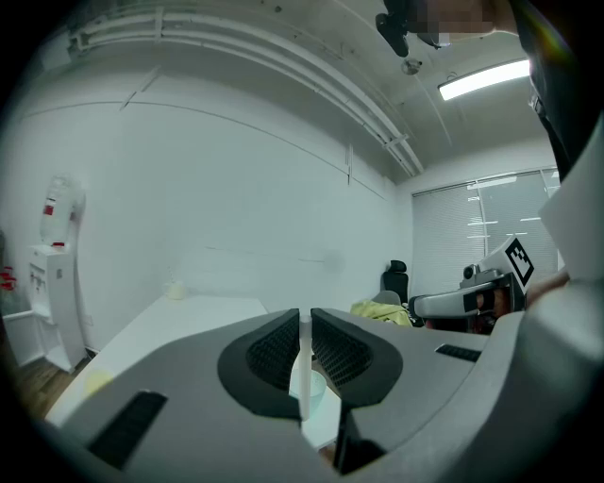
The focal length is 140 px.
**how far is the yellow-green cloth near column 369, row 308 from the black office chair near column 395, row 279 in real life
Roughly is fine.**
roughly 75 cm

